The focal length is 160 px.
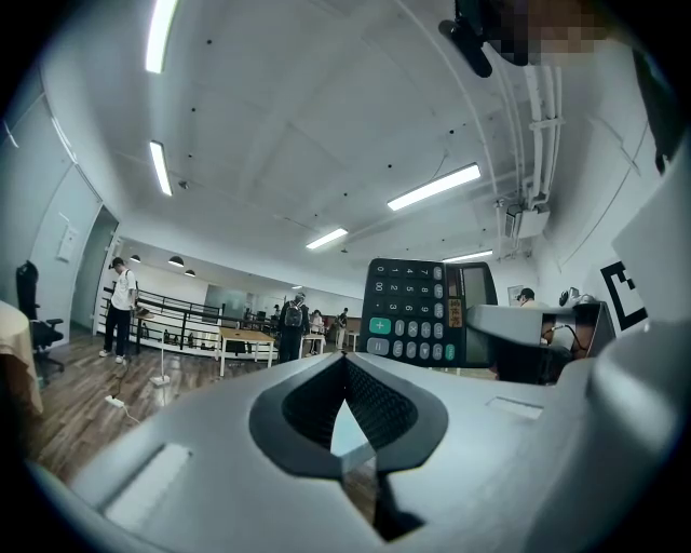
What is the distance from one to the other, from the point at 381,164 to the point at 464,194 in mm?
1668

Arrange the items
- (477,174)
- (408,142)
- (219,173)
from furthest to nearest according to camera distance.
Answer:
(219,173), (408,142), (477,174)

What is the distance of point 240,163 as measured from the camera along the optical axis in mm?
2287

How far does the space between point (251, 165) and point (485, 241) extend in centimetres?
585.0

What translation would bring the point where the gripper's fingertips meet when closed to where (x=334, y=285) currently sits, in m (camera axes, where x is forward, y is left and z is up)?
(5.480, 0.385, -0.360)

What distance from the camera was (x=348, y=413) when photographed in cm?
75.7

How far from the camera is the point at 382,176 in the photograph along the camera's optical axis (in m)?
2.519

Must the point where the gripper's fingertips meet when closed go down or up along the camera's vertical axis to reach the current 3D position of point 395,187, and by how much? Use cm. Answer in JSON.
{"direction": "up", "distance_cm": 163.8}

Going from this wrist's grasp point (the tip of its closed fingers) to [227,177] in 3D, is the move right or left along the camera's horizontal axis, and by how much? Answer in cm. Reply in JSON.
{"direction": "left", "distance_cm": 234.2}

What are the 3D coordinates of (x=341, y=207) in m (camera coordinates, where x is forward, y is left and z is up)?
(3.415, 0.073, 1.444)

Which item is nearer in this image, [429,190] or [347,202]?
[429,190]

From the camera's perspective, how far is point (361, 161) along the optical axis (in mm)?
2288

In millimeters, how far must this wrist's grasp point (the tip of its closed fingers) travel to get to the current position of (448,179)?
2089

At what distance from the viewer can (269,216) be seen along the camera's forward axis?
3.791 meters

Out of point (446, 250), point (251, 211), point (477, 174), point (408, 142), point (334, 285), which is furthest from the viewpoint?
point (334, 285)

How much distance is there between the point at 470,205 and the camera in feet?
8.724

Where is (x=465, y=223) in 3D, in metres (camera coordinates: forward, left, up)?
(3.147, -2.770, 1.166)

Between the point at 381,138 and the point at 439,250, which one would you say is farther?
the point at 439,250

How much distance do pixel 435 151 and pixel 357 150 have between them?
117.0cm

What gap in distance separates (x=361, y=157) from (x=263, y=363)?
458.4cm

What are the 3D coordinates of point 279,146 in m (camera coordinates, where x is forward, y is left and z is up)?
(2.057, 1.029, 1.993)

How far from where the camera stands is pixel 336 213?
3.608 meters

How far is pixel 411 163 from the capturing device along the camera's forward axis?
218.9 centimetres

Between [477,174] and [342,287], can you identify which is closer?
[477,174]

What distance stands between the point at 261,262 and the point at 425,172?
415.7 centimetres

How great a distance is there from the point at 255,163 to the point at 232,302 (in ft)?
22.387

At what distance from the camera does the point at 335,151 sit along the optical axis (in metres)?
2.160
